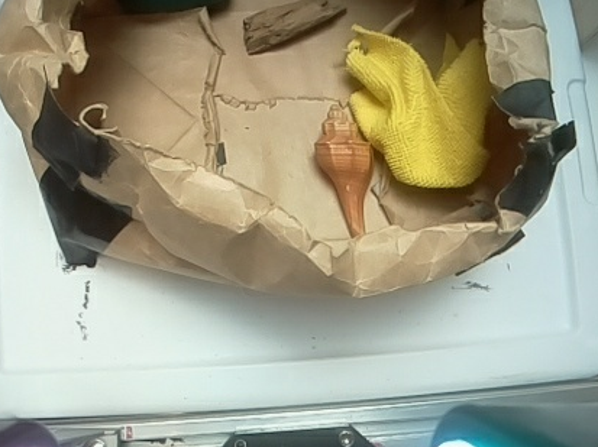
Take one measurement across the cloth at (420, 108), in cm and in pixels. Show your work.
True size ≈ 7.6 cm
Endpoints: (349, 105), (486, 112)
Apparent size = √((486 − 349)² + (112 − 105)²) = 137 px
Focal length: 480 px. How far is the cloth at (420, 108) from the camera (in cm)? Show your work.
Distance = focal length × true size ÷ apparent size = 480 × 7.6 ÷ 137 = 26.6 cm
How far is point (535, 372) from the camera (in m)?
0.276
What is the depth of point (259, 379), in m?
0.276
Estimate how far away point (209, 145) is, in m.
0.283
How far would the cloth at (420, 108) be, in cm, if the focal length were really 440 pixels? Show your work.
Distance = focal length × true size ÷ apparent size = 440 × 7.6 ÷ 137 = 24.4 cm
